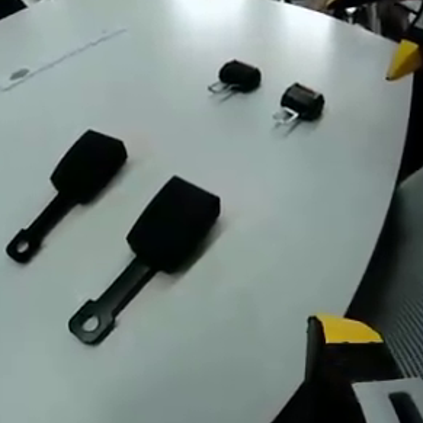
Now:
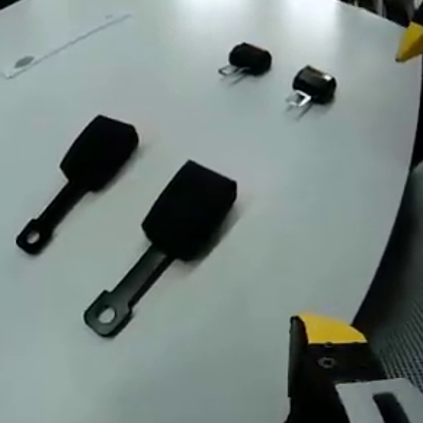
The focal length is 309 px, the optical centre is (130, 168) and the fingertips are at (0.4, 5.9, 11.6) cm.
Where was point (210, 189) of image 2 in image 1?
[193, 205]
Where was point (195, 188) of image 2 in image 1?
[178, 203]
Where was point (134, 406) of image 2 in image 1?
[117, 412]
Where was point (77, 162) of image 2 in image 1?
[67, 175]
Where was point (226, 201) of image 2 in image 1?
[209, 216]
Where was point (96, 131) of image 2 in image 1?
[85, 145]
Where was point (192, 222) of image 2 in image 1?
[175, 236]
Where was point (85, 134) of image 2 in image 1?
[74, 148]
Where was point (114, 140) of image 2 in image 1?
[102, 154]
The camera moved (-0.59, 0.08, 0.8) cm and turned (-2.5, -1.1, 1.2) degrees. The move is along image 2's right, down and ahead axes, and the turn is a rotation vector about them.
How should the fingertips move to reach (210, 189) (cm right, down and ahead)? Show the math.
Match in image 1: (193, 205)
Lens distortion: small
Without the rotation = (193, 205) rotated by (2.5, 1.1, -1.2) degrees = (200, 190)
Parallax in x = 200 − 210 = -10 px
Pixels from centre = 200 − 130 = 70 px
Depth = (focal length × move right − pixels from centre × move ahead) ÷ parallax = (309 × (-0.59) − 70 × 0.8) ÷ (-10) = (-182.31 − 56) ÷ (-10) = -238.31 ÷ (-10) = 23.8 cm
Right of the camera = (x − centre x) × depth ÷ focal length = (210 − 130) × 23.8 ÷ 309 = 6.2 cm
Down from the camera = (y − centre y) × depth ÷ focal length = (189 − 168) × 23.8 ÷ 309 = 1.6 cm
Offset = (right, down, depth) − fingertips = (6.2, 1.6, 23.8) − (0.4, 5.9, 11.6) = (5.8, -4.3, 12.2) cm
Between the fingers? no
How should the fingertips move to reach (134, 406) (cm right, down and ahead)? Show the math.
Match in image 1: (117, 412)
Lens distortion: too large to triangulate
Estimated depth ≈ 16.8 cm
Right of the camera ≈ 0.2 cm
Down from the camera ≈ 16.5 cm
Offset = (right, down, depth) − fingertips = (0.2, 16.5, 16.8) − (0.4, 5.9, 11.6) = (-0.2, 10.6, 5.2) cm
Between the fingers? no
